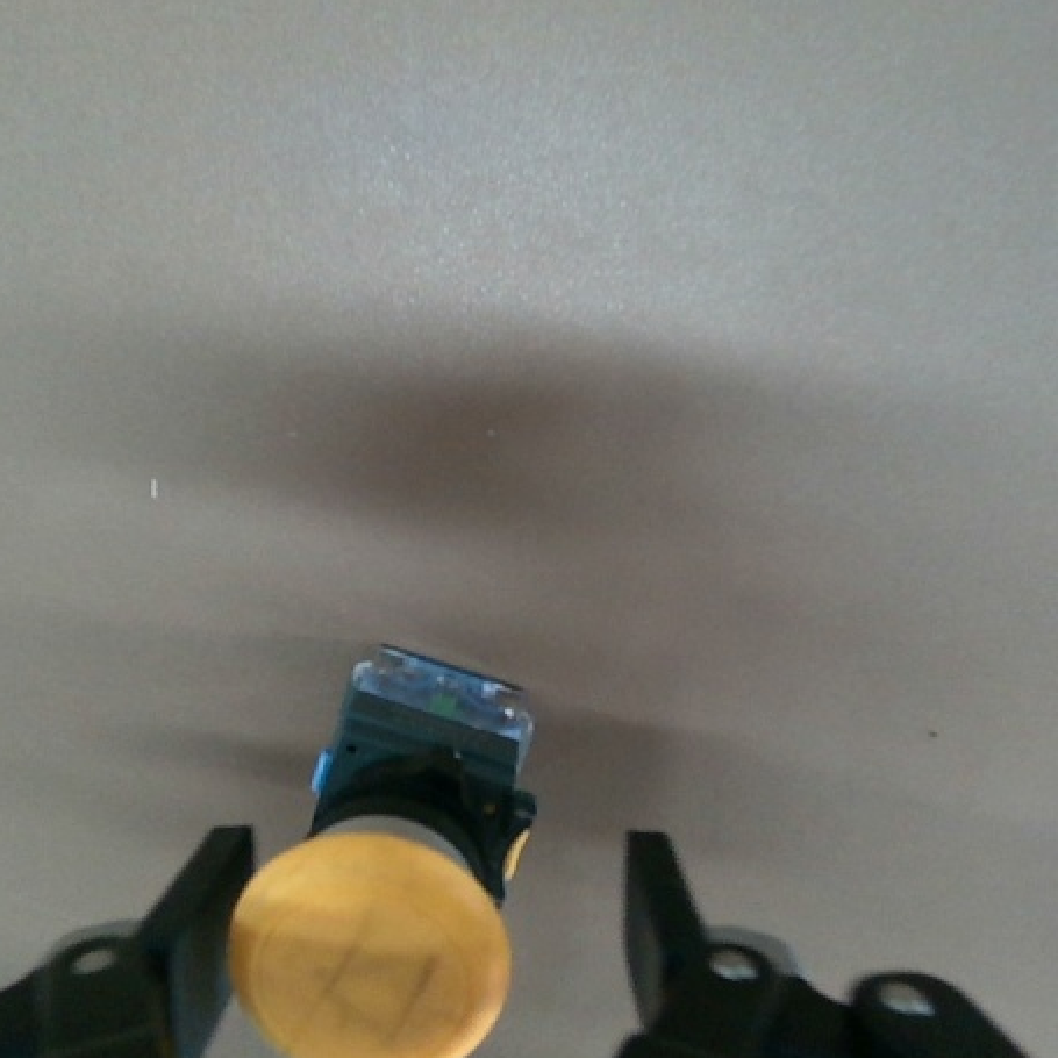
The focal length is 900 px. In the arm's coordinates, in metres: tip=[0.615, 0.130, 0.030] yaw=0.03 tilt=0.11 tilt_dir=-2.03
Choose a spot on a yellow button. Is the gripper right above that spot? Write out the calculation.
Yellow button: at (368, 940)
Going straight down, the gripper lands at: (446, 875)
Error right in the image ≈ -0.005 m
Error up in the image ≈ 0.020 m, after correcting for the viewing angle (in raw pixels, the point is below the landing spot)
Image right, in the arm's axes = (cos(yaw), sin(yaw)) = (cos(0.03), sin(0.03)) = (1.000, 0.030)
Image up, in the arm's axes = (-sin(yaw), cos(yaw)) = (-0.030, 1.000)
Move = error right * image right + error up * image up = -0.005 * (1.000, 0.030) + 0.020 * (-0.030, 1.000) = (-0.006, 0.020) m
Target = tip + move = (0.615, 0.130) + (-0.006, 0.020) = (0.609, 0.150) m
Length of the move = sqrt((-0.006)^2 + 0.020^2) = 0.021 m
Lined up (within 0.02 m)? 0.021 >= 0.02, so no
